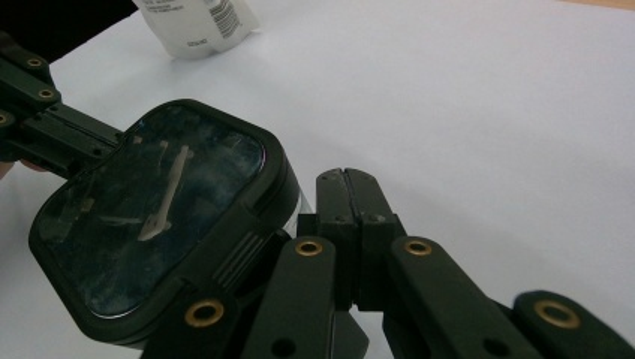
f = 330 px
Question: Distance of the lid at 156,217 from the lens?
Answer: 95 mm.

Question: What's the distance from my viewpoint to the pouch at 199,23?
Answer: 290 mm.

Question: Between the spot at pixel 403,329 and the spot at pixel 527,71, what's closest to the camera?
Answer: The spot at pixel 403,329.

Question: Work out how far the spot at pixel 114,133 is from the camera's viewpoint.
Answer: 137 mm.

Question: The spot at pixel 479,228 — depth?
Answer: 158 mm.

Question: From where this photo was taken, how far away is the spot at pixel 160,289?
Answer: 82 mm.

